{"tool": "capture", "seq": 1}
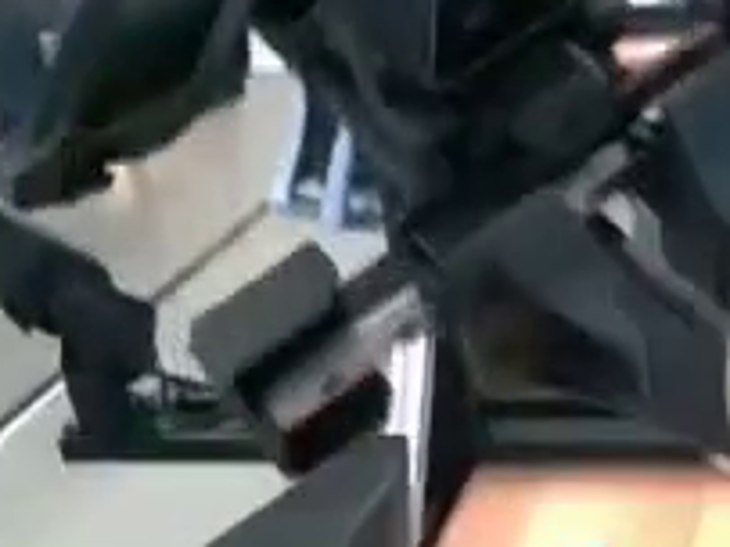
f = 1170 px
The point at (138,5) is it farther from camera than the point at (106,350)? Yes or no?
No
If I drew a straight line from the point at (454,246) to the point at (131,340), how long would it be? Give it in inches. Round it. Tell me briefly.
Estimated: 24 inches.
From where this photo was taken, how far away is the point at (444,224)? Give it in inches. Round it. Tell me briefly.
About 9 inches.
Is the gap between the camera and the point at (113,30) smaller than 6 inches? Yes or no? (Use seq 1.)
No
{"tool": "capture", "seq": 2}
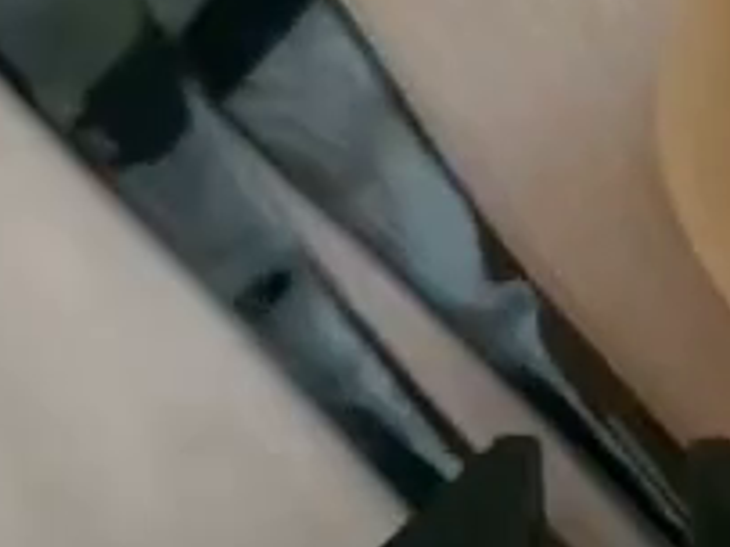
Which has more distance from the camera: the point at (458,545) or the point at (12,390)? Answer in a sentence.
The point at (12,390), it's more distant.
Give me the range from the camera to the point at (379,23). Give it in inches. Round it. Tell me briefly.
Close to 6 inches.
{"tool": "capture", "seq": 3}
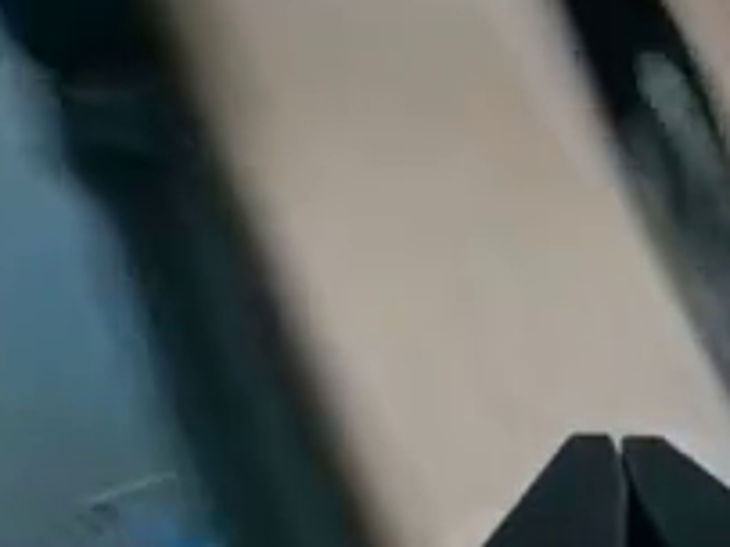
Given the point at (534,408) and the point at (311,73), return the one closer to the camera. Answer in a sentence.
The point at (534,408) is closer.
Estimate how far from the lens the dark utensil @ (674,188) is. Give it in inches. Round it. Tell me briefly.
Looks like 8 inches.
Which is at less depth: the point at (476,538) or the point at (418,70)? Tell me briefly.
The point at (476,538), I think.
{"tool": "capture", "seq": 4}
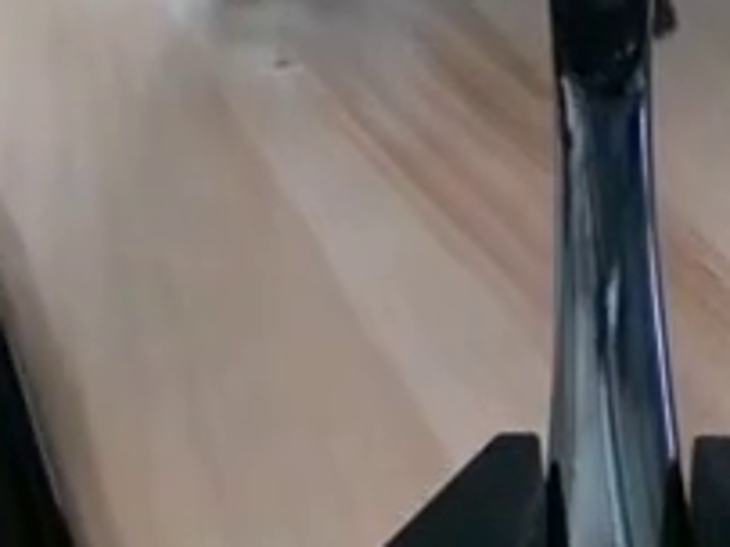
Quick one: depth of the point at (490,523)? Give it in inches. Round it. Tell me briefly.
Close to 3 inches.
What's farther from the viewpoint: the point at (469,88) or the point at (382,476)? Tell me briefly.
The point at (469,88), I'd say.
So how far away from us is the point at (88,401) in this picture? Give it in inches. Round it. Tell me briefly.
About 7 inches from the camera.
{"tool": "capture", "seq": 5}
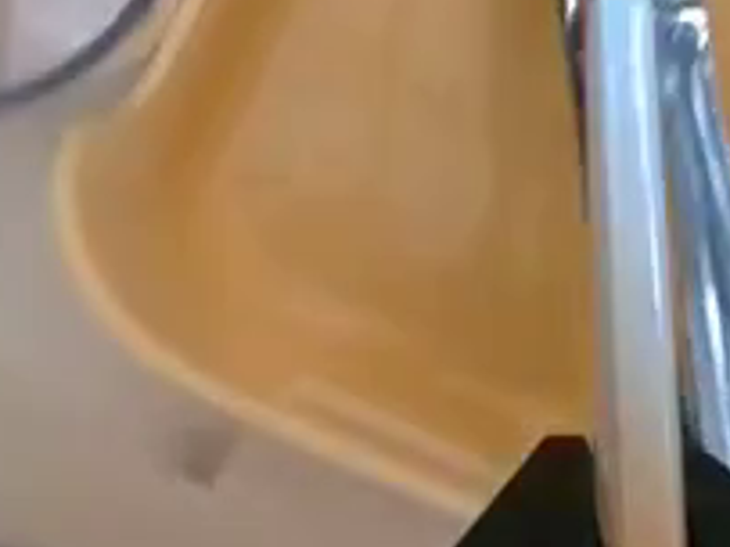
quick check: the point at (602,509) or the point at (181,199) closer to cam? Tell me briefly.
Should be the point at (602,509).
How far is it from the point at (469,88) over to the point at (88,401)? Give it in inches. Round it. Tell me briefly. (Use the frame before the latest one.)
approx 3 inches
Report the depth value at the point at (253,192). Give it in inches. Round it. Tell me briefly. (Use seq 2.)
6 inches.
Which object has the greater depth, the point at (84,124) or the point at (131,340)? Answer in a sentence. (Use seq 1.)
The point at (131,340) is more distant.
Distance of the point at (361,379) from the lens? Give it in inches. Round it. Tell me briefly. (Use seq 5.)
About 10 inches from the camera.
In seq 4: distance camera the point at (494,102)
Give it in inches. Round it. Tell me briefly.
About 8 inches from the camera.
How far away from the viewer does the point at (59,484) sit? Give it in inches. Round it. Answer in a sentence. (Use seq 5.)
The camera is 10 inches from the point at (59,484).
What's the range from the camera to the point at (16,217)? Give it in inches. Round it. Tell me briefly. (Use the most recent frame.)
Close to 10 inches.
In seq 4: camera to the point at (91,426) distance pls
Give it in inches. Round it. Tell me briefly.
7 inches, roughly.
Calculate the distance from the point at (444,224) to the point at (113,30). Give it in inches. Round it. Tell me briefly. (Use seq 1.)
Estimated: 3 inches.
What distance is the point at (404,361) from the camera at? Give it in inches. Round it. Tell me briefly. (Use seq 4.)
Depth: 7 inches.
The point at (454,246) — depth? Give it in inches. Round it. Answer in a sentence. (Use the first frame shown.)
It's 9 inches away.
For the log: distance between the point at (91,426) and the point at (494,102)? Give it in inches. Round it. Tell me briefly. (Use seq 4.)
About 3 inches apart.
